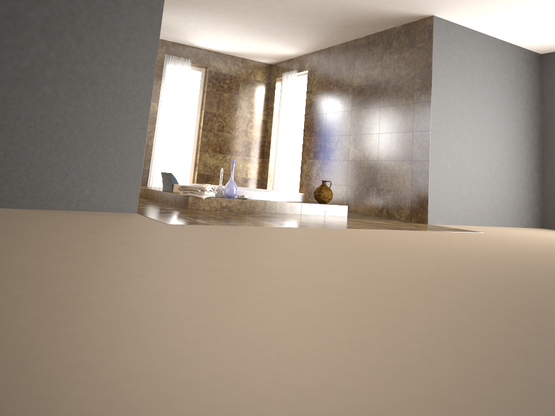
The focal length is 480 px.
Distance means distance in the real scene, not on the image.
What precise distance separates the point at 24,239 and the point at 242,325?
141 centimetres

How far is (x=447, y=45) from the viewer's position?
573 centimetres

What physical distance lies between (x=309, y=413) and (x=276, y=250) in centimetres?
171

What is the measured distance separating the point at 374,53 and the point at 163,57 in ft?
11.5

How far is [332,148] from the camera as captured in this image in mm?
7190

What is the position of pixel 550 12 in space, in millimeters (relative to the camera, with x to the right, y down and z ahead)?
(3124, -2195, 5178)

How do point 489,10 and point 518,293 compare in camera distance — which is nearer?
point 518,293

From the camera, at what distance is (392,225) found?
16.2 feet

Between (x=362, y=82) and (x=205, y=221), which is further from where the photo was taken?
(x=362, y=82)

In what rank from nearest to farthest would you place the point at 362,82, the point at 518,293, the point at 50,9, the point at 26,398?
the point at 26,398, the point at 518,293, the point at 50,9, the point at 362,82

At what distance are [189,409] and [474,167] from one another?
596cm

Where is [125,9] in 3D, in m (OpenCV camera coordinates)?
(-1.23, -1.58, 3.67)

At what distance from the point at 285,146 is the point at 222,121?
121cm

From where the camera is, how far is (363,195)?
6622mm

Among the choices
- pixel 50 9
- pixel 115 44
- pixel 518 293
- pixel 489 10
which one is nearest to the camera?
pixel 518 293

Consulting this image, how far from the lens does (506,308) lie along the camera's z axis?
1667mm

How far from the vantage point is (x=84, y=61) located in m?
3.56

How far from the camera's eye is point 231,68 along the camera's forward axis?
8357mm

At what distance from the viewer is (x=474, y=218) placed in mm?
6138

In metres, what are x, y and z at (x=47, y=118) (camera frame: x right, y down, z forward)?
(-1.68, -0.64, 3.49)

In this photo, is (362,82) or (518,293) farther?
(362,82)

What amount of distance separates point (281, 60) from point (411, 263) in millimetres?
6620

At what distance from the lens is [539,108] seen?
682cm
